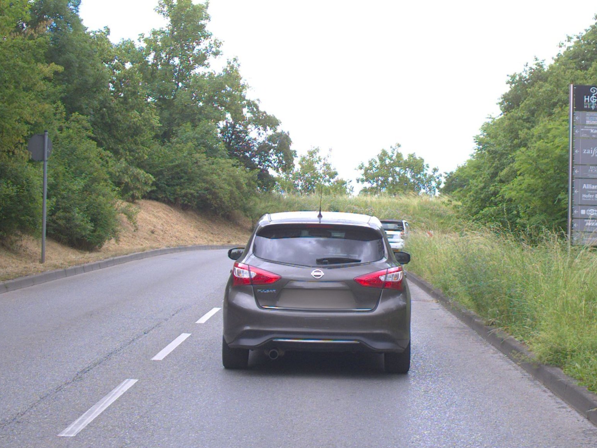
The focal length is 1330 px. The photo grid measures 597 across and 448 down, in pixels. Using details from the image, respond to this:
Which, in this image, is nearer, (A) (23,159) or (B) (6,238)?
(A) (23,159)

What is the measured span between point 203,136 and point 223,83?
4.28m

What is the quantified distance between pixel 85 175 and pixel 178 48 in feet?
89.8

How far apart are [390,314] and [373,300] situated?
0.21 meters

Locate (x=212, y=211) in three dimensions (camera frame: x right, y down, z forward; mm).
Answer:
(-3995, -560, 61957)

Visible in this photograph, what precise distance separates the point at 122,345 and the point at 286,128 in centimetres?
5996

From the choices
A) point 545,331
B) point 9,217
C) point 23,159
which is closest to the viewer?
point 545,331

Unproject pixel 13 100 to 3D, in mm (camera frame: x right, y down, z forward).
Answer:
(-4964, -2140, 23201)

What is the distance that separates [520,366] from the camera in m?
13.7

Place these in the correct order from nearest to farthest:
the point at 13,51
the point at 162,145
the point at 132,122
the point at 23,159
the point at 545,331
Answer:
the point at 545,331
the point at 13,51
the point at 23,159
the point at 132,122
the point at 162,145

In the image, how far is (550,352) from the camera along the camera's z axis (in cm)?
1247

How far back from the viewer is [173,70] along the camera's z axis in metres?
65.5

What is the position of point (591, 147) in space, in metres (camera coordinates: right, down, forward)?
(4.62, -1.20, 20.93)

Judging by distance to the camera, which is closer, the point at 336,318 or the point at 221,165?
the point at 336,318

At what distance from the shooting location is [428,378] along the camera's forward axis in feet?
40.7

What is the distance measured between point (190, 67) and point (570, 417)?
59.7 metres

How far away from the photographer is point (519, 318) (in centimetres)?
1573

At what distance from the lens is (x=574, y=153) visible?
80.4ft

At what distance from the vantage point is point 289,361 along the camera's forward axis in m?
12.0

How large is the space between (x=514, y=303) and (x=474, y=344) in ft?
2.62

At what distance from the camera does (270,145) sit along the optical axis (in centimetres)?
7277

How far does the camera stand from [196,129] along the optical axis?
63.0 metres

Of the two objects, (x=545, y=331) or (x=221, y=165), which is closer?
(x=545, y=331)
